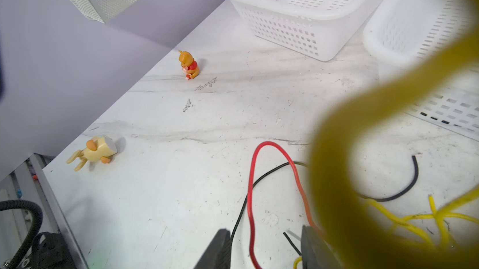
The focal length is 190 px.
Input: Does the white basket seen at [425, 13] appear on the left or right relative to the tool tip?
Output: right
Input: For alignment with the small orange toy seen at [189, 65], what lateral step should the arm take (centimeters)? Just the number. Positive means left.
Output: +13.9
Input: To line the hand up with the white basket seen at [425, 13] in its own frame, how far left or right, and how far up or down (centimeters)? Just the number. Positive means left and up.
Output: [-26.1, +9.9]
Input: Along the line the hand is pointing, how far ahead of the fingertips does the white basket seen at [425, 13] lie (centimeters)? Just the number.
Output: 28.5
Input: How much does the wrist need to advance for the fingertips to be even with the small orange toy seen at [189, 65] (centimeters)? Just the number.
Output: 32.6
